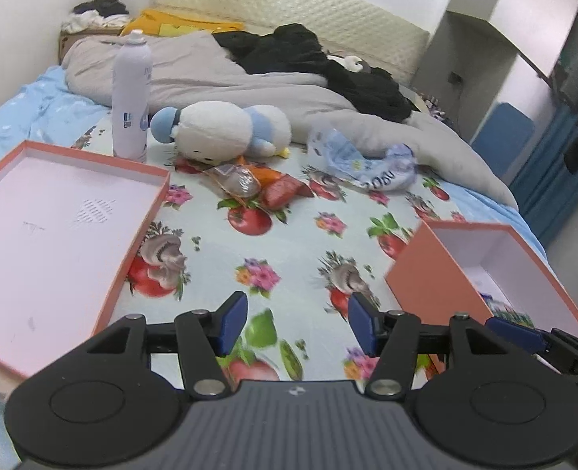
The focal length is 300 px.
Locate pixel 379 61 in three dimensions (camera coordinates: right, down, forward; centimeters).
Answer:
(60.4, -116.5, 169.8)

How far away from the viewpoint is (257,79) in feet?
2.266

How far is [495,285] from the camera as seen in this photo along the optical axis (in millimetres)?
518

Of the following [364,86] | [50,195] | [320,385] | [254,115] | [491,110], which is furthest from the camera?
[491,110]

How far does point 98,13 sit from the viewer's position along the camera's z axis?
1091 millimetres

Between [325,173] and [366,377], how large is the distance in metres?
0.425

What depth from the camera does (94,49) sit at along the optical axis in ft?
2.214

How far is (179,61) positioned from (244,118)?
19.12 inches

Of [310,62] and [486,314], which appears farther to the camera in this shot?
[310,62]

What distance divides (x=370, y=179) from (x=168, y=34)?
131.9 cm

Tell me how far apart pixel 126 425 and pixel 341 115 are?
0.750 meters

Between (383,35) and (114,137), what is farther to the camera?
(383,35)

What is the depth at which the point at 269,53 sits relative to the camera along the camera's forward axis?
0.852 meters

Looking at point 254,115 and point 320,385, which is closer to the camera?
point 320,385

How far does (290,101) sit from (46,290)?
1.982 feet

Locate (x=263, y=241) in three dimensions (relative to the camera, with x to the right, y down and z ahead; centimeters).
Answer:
(-3.6, 0.9, 42.1)

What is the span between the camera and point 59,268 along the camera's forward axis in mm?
273

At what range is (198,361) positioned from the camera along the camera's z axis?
7.0 centimetres

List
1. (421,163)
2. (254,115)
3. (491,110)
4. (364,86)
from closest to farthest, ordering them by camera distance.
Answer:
(254,115) → (421,163) → (364,86) → (491,110)

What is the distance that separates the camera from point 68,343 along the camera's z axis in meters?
0.223

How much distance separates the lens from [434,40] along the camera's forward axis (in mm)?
1597

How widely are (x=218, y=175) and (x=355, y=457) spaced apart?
17.98 inches

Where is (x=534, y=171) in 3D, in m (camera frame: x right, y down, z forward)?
(2.023, -0.513, 1.808)
